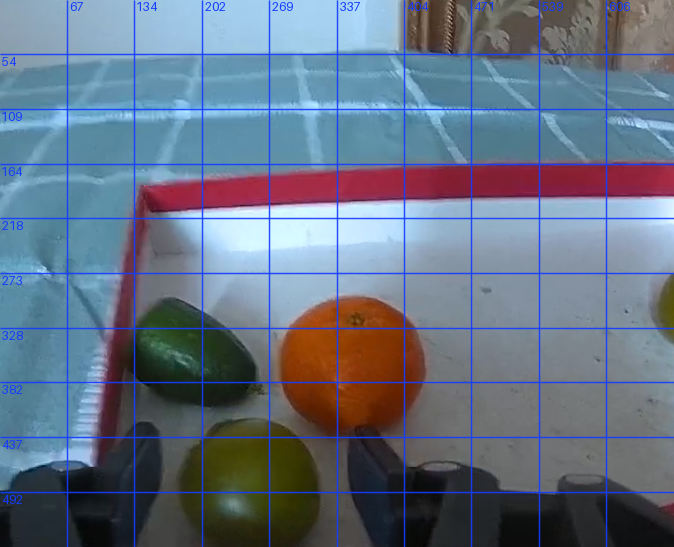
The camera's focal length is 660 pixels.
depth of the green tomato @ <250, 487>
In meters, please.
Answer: About 0.150 m.
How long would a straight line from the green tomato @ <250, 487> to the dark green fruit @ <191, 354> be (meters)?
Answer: My estimate is 0.058 m.
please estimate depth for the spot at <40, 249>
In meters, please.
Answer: I'd estimate 0.289 m.
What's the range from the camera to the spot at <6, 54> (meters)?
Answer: About 0.718 m.
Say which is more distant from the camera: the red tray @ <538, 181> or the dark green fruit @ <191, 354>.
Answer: The red tray sits farther back.
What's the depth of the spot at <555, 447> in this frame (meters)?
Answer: I'd say 0.200 m.
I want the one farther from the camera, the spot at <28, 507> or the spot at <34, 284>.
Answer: The spot at <34, 284>.
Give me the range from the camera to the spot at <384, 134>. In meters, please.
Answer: About 0.431 m from the camera.
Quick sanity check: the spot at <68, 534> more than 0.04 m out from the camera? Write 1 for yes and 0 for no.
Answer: 1
